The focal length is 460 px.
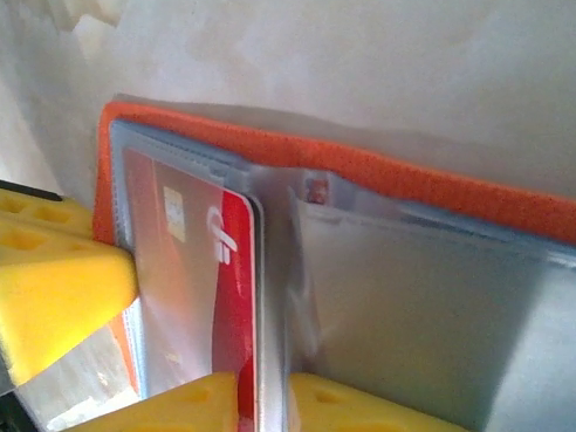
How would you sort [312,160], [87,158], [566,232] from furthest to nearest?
[87,158] > [312,160] > [566,232]

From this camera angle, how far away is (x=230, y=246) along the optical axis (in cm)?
8.3

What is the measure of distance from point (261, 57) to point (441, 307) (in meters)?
0.051

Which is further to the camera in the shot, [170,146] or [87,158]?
[87,158]

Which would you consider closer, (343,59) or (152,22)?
(343,59)

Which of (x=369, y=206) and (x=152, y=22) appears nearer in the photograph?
(x=369, y=206)

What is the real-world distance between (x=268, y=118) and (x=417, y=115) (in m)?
0.029

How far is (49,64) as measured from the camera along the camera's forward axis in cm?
14.2

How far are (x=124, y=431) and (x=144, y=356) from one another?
0.071m

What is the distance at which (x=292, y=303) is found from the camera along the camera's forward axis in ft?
0.276

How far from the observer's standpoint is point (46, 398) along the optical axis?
283 millimetres

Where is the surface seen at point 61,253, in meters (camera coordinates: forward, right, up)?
(0.114, -0.058, -0.010)

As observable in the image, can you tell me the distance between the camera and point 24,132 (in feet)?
0.575

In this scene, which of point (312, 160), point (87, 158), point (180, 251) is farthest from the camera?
point (87, 158)

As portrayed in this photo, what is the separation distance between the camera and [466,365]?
6.7cm

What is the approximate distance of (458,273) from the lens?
0.210 ft

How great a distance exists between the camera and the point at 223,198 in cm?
8.2

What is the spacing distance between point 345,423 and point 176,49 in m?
0.079

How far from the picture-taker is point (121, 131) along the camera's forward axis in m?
0.111

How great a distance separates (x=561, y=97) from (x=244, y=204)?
0.046 meters

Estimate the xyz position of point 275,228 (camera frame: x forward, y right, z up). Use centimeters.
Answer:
(8.0, -0.2, -0.2)

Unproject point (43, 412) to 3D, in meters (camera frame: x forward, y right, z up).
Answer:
(0.300, -0.166, -0.134)

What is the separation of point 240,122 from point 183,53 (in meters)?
0.021
